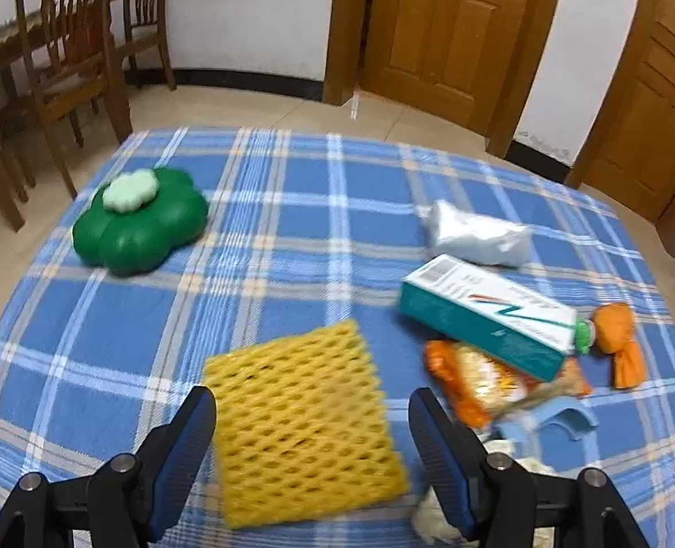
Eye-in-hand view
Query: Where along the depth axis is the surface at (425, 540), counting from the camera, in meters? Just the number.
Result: 0.114
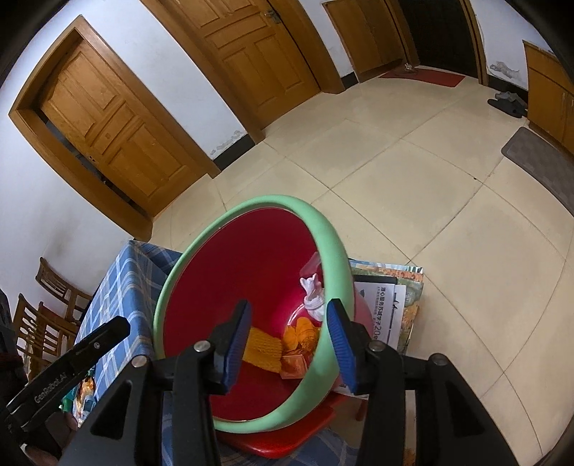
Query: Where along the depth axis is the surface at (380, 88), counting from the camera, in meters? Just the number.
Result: 1.350
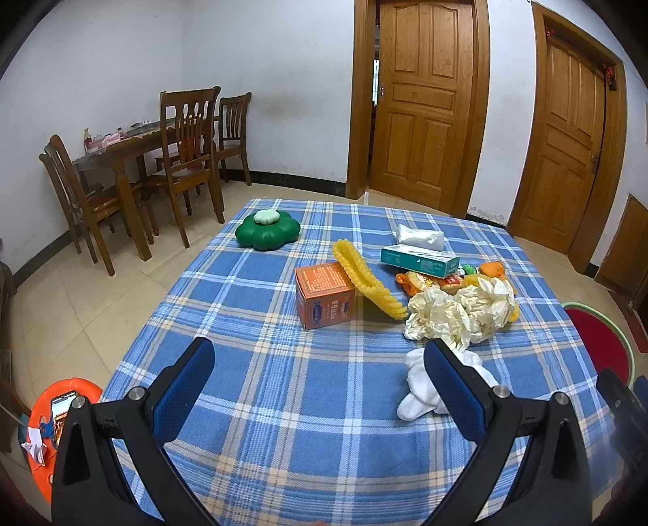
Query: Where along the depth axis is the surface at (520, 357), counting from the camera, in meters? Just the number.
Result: 0.191
